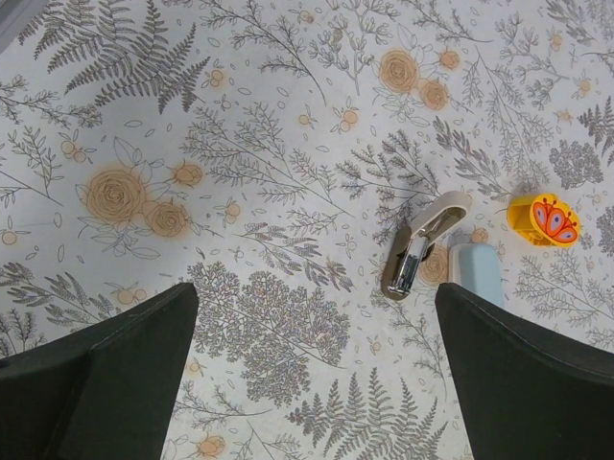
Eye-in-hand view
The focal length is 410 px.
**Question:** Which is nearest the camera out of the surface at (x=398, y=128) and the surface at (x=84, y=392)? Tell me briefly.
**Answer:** It looks like the surface at (x=84, y=392) is nearer.

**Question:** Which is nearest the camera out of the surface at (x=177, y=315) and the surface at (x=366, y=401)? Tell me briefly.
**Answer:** It looks like the surface at (x=177, y=315) is nearer.

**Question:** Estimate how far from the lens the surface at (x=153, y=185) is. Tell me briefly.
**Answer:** Estimated at 32.7 centimetres.

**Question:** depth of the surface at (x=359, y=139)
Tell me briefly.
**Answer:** Approximately 36.7 centimetres.

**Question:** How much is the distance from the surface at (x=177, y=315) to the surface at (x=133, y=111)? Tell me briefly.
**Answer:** About 24.6 centimetres.

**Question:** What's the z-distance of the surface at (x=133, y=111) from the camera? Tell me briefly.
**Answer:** Looks like 32.4 centimetres.

